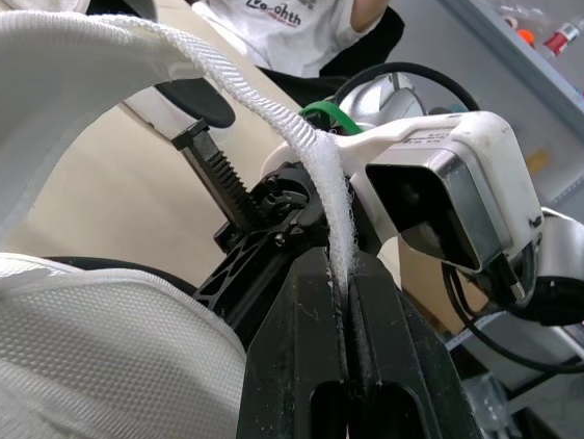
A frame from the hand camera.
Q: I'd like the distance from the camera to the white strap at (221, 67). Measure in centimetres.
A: Looks like 7.8 centimetres.
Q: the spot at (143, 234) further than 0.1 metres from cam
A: yes
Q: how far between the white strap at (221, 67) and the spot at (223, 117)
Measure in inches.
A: Estimated: 9.6 inches.
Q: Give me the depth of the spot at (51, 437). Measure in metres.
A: About 0.075 metres.
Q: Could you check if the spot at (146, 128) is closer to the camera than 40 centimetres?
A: yes
